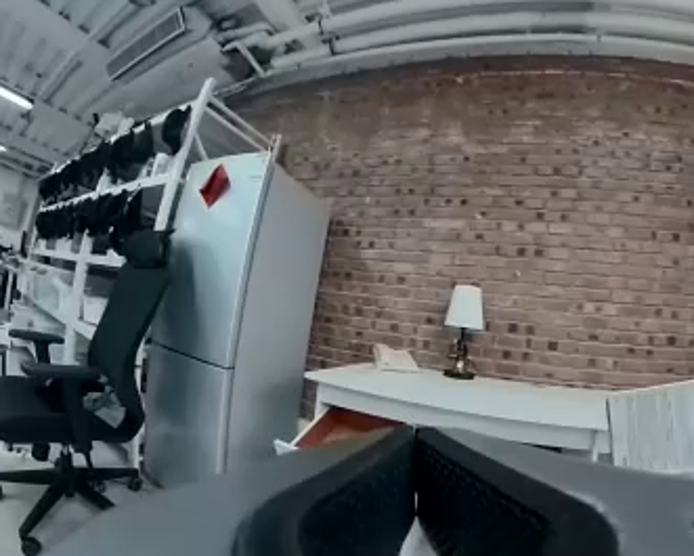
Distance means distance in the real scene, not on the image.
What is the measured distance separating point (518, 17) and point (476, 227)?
3.727 feet

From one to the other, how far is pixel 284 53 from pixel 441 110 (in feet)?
3.818

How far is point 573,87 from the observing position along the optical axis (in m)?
1.248

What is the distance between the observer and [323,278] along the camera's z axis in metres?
1.698

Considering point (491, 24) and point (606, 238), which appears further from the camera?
point (491, 24)

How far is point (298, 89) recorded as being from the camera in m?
2.099

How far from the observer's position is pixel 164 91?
2396 mm

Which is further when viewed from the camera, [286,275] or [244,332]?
[286,275]

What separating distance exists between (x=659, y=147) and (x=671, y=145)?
0.078 meters

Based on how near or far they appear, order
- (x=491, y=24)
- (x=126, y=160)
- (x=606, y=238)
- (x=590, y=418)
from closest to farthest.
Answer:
(x=590, y=418), (x=606, y=238), (x=491, y=24), (x=126, y=160)

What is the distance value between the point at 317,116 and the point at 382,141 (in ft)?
1.813

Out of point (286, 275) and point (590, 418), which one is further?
point (286, 275)

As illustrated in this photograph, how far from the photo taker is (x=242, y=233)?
118.8 centimetres

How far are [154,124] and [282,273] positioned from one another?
4.085 feet

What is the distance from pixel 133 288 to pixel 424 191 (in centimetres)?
138.0

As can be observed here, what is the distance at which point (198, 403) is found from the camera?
3.784 ft

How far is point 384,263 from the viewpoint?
5.105ft

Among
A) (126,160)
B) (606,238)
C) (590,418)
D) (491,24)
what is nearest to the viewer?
(590,418)

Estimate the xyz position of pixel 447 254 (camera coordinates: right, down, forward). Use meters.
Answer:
(0.468, -0.109, 1.419)

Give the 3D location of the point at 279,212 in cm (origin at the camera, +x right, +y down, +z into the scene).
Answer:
(-28.3, -27.0, 131.8)

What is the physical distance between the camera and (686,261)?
0.900m

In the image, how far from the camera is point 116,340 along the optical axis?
3.590 ft

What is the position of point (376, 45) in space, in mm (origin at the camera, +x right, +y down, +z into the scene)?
(125, -1360, 1599)
